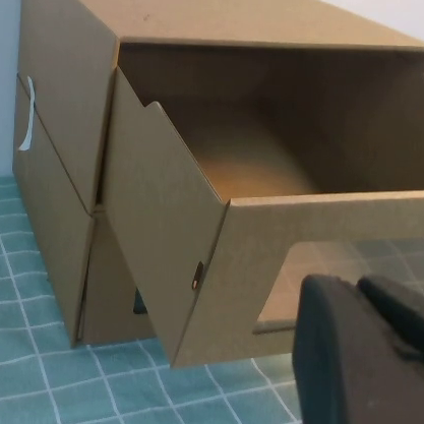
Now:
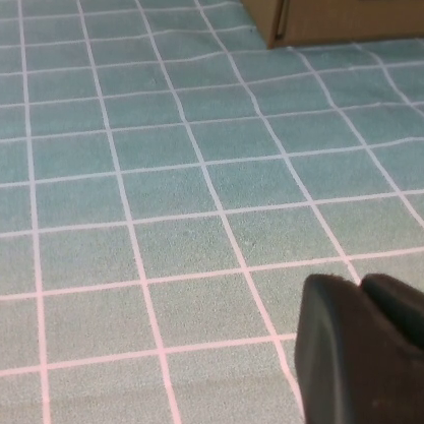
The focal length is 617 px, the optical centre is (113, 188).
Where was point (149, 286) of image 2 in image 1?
out of view
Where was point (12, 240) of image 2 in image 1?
out of view
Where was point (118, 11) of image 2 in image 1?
out of view
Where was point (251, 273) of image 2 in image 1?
out of view
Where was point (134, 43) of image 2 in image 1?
out of view
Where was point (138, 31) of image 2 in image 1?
out of view
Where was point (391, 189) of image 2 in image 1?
out of view
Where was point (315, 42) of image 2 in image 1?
[107, 342]
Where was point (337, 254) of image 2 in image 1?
out of view
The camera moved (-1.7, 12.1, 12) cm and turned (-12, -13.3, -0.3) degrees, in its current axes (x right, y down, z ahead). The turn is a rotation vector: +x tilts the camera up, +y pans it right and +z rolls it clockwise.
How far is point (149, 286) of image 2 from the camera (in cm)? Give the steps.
Match in image 1: out of view, so can't triangulate
Depth: about 27.4 cm
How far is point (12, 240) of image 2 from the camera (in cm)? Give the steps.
Match in image 1: out of view, so can't triangulate
Depth: about 29.7 cm
